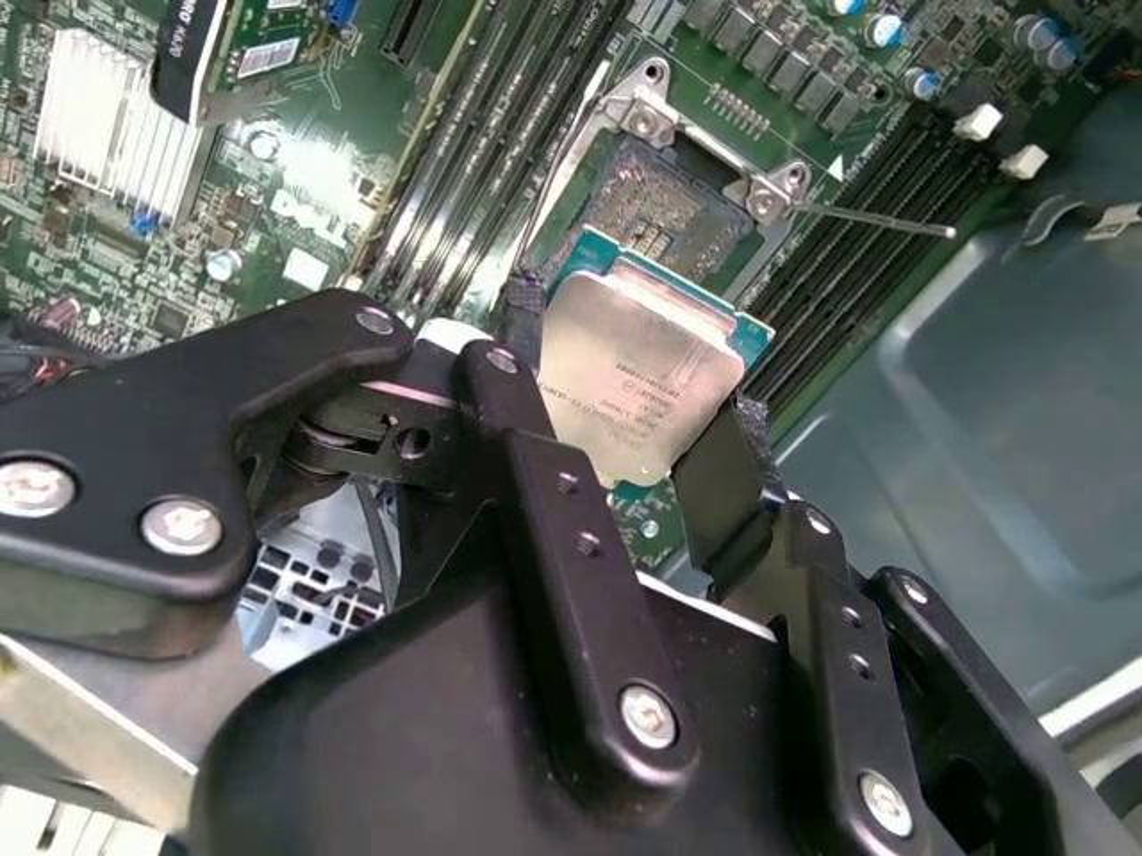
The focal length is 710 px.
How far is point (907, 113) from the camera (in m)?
0.215
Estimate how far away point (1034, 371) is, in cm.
19.3
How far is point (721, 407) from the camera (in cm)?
15.0
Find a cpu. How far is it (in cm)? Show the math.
Location: (639, 382)
Edges: (541, 321), (711, 419)
Size in pixels = sqrt((711 - 541)^2 + (419 - 321)^2) = 196 px
Actual size ≈ 4.2 cm
Depth = focal length * actual size / size in pixels = 710 * 4.2 / 196 = 15.2 cm
